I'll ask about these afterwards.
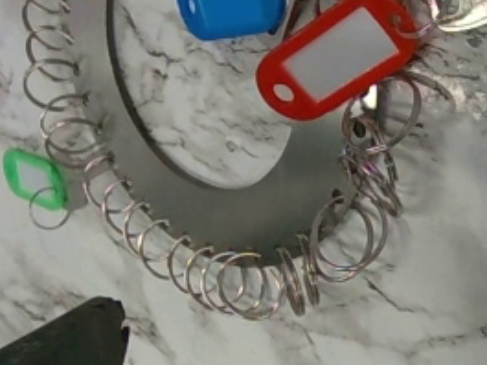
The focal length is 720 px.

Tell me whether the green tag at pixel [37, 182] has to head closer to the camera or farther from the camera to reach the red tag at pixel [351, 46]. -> Closer
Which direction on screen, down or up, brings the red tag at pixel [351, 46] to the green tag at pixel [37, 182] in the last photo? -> Down
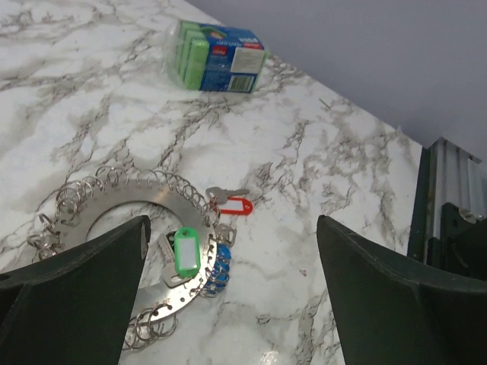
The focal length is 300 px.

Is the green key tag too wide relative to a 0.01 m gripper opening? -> Yes
